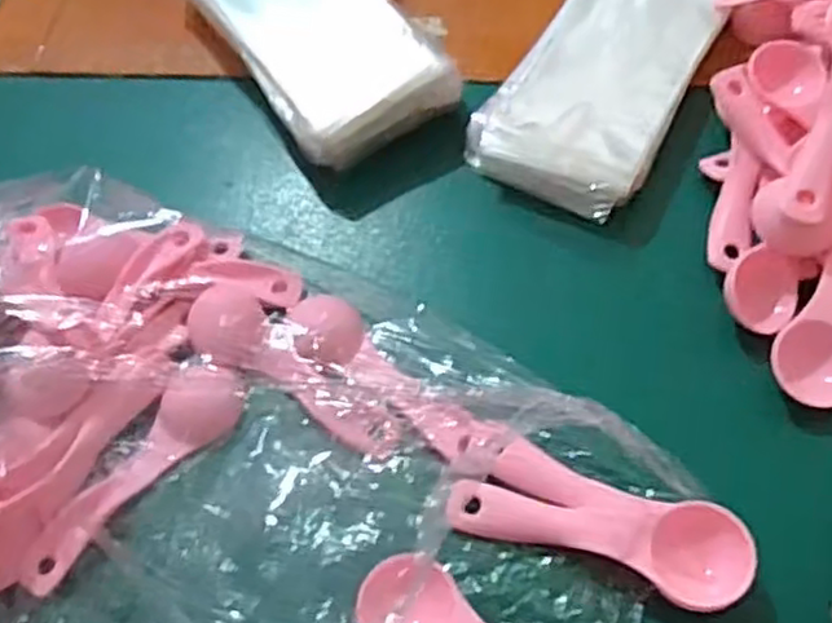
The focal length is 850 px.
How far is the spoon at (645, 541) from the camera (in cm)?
32.1
